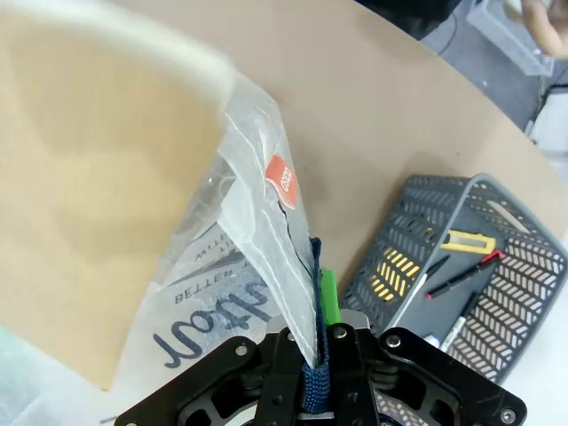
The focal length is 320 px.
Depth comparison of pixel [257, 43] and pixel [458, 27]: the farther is pixel [458, 27].
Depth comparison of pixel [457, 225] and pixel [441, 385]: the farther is pixel [457, 225].
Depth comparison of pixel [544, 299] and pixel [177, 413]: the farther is pixel [544, 299].
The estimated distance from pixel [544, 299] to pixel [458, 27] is 138.3 cm.
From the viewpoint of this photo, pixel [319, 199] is 36.3 cm away.
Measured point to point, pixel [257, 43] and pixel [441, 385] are 35.2 cm apart.
